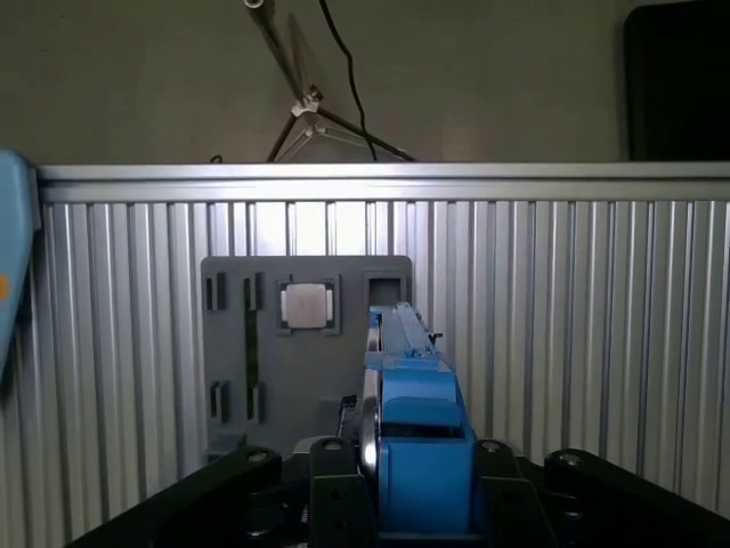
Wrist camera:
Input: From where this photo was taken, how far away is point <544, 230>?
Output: 0.448 m.
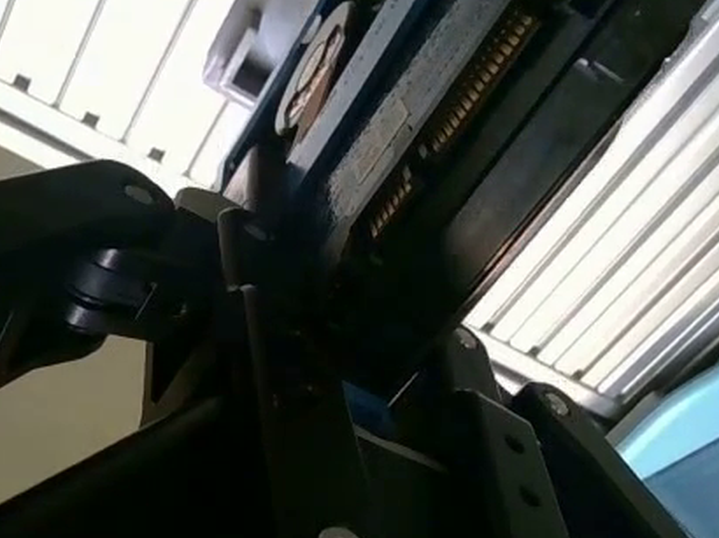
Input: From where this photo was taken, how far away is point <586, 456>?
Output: 0.110 m.
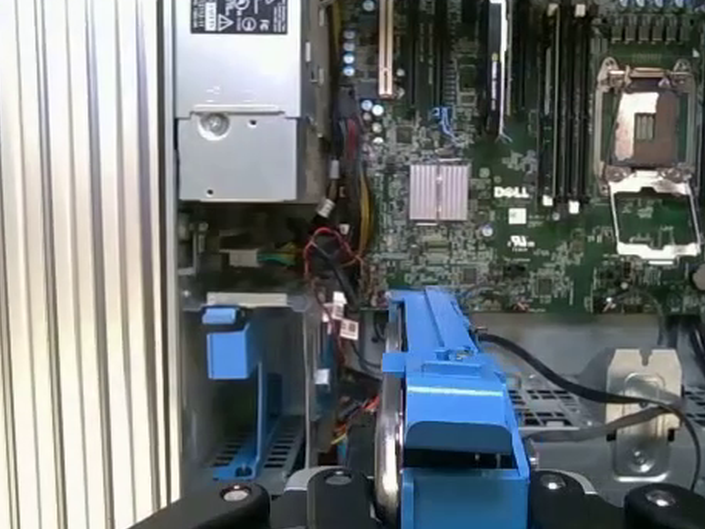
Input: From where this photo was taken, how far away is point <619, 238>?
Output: 0.462 m.
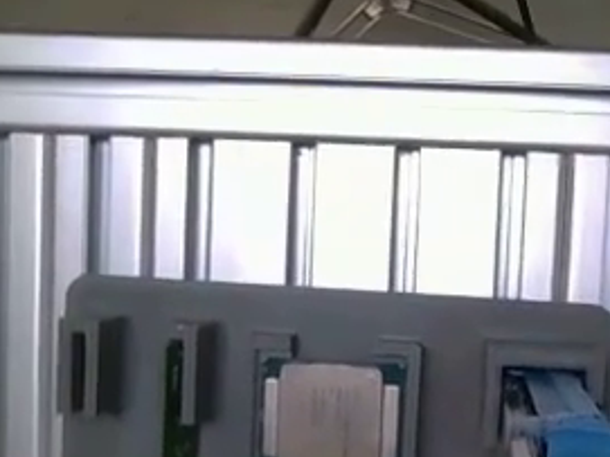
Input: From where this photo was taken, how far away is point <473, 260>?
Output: 0.327 m.
